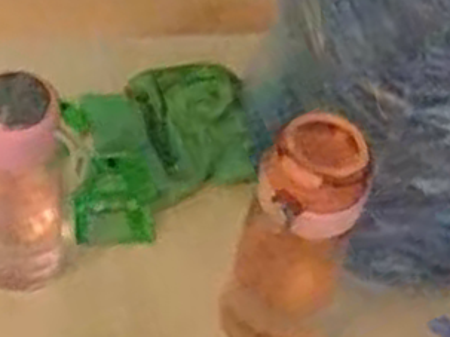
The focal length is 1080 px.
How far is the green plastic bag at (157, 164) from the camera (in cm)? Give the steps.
Edges: (63, 153), (251, 153)
Actual size: about 16.2 cm
Size in the image = 251 - 63 = 188 px
Depth = focal length * actual size / size in the image = 1080 * 16.2 / 188 = 93.1 cm
